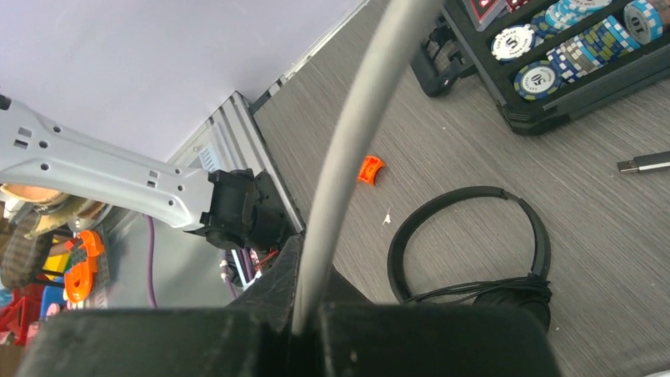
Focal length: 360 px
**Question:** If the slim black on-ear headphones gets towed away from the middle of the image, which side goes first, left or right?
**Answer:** Right

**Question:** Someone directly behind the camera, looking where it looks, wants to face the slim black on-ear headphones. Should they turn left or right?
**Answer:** Right

